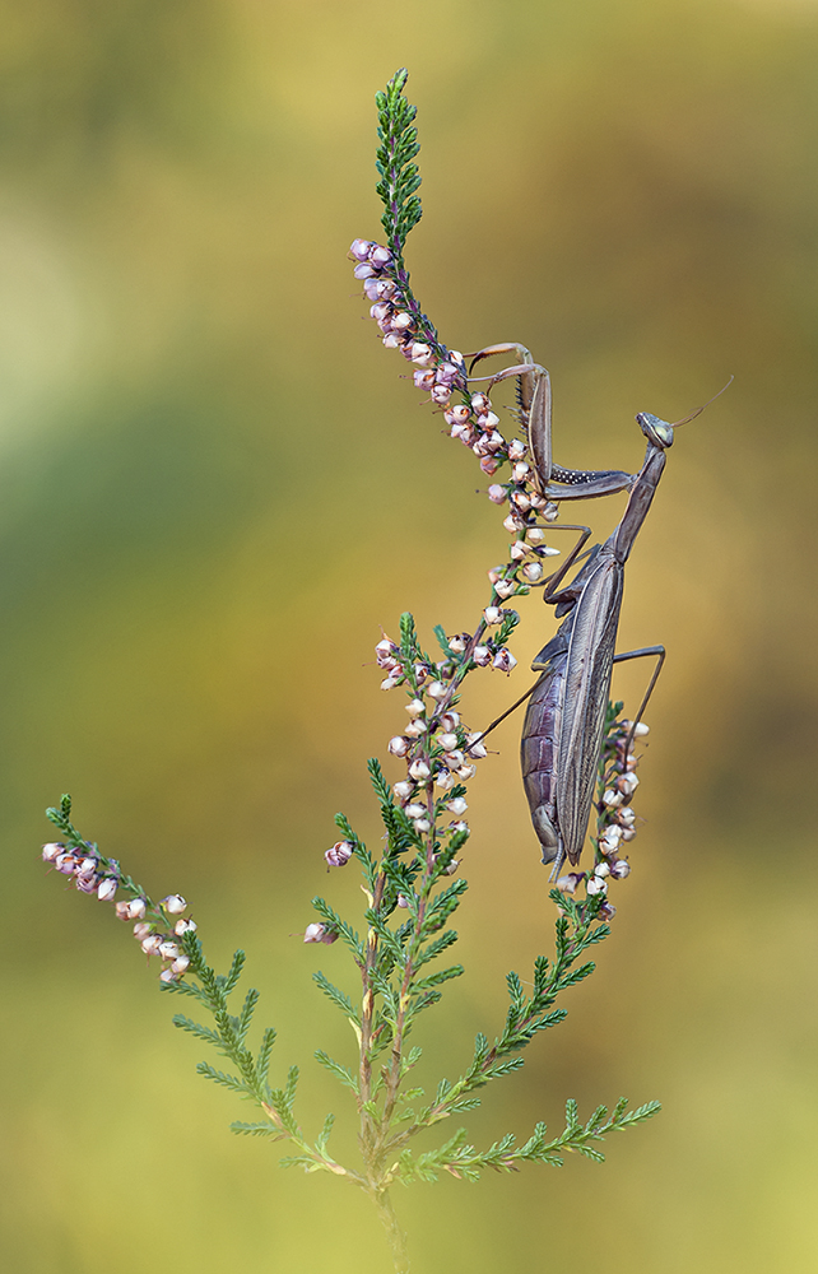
Can you estimate how wide the praying mantis near (581,627) actually is, in cm? Answer in a sentence.
From the image, the width of the praying mantis near (581,627) is estimated at 1.4 cm.
Is the praying mantis near (581,627) nearer the camera than the cluster of flower buds near (461,415), or is it the reverse? Answer in a sentence.
Of the praying mantis near (581,627) and the cluster of flower buds near (461,415), the lower depth value goes to the cluster of flower buds.
Figure out the length of the cluster of flower buds near (461,415). Measure in cm. Answer in a sentence.
Along its longest axis, the cluster of flower buds near (461,415) measures 4.6 cm.
How long is the praying mantis near (581,627) physically, in cm? Answer in a sentence.
The length of the praying mantis near (581,627) is about 6.9 cm.
